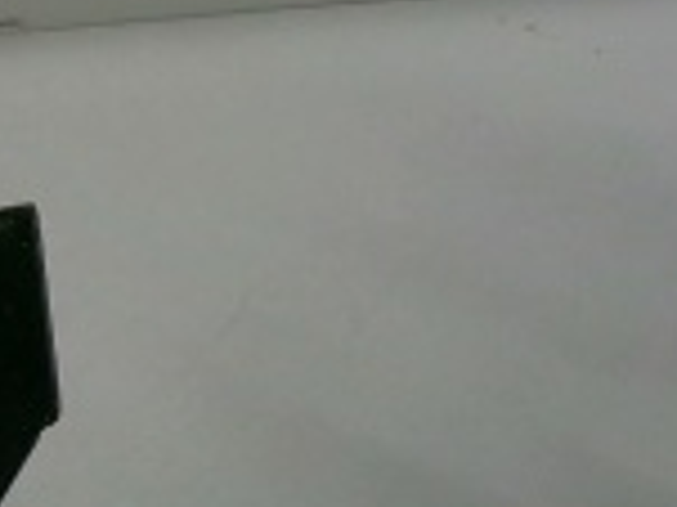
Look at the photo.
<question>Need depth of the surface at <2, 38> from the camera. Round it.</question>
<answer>Around 8 inches.</answer>
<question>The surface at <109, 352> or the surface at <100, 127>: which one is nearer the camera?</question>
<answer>The surface at <109, 352>.</answer>
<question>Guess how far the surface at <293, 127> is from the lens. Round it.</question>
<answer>Around 7 inches.</answer>
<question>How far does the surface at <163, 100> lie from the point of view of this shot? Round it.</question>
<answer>Around 7 inches.</answer>
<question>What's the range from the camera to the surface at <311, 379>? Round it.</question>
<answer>Around 6 inches.</answer>
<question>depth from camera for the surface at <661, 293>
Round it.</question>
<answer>Around 6 inches.</answer>
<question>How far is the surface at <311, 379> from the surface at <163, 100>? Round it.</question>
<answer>Around 3 inches.</answer>
